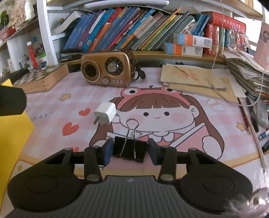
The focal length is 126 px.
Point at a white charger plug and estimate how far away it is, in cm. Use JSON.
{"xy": [105, 113], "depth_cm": 19.2}
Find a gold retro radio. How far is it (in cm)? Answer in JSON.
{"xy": [107, 67], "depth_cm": 27.3}
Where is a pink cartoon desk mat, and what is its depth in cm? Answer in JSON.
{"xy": [168, 117], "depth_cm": 20.8}
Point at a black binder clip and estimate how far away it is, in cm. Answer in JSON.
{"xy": [130, 148], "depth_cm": 16.0}
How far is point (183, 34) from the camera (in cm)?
34.0
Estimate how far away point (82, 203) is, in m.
0.038
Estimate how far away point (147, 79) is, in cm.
32.6
